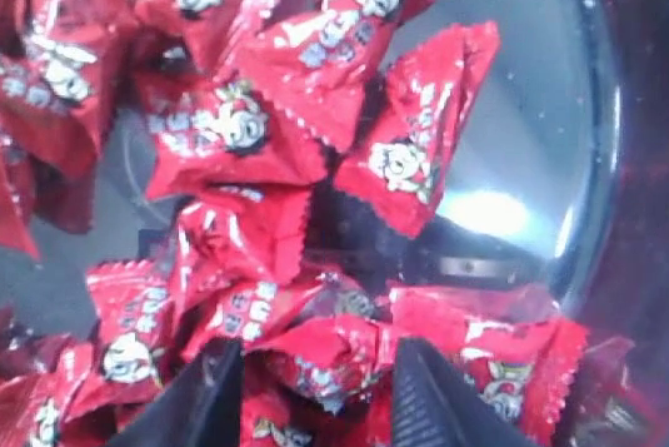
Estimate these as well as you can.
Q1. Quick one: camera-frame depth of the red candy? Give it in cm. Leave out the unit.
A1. 12.9

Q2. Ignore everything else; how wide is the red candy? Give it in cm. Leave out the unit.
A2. 2.4

